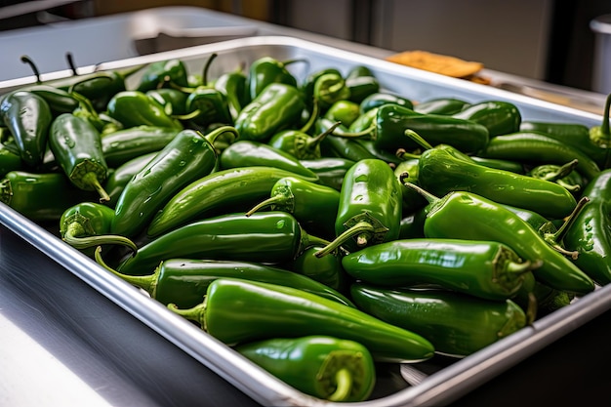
Prompt: Find the distance between the pepper stem at x=132, y=279 and the camera. I need it in cm.
Response: 47.1 centimetres

Prompt: What's the camera's distance to the green pepper stem at x=94, y=239, in cm?
Response: 48.7 centimetres

Prompt: From the camera's point of view, is the spot at pixel x=240, y=184 or the green jalapeno pepper at x=297, y=319 farther away?
Response: the spot at pixel x=240, y=184

Prompt: Not the pixel distance, the real one: how far is the pepper stem at x=132, y=279 from the spot at pixel x=491, y=251, in cm?
Response: 14.2 centimetres

Prompt: Estimate how far from the lens the spot at pixel x=32, y=96 is. I need it in cm.
Response: 63.2 centimetres

Prompt: Distance of the spot at pixel x=0, y=241 from the lens, in cm?
Response: 55.8 centimetres

Prompt: Along the viewing direction, how far away is the spot at pixel x=491, y=251, in cm?
Response: 43.8 centimetres

Prompt: How far would I have to move to get from the spot at pixel x=240, y=184 to the green jalapeno pepper at x=297, y=319 in a straight line, in cm?
Response: 11.2 centimetres

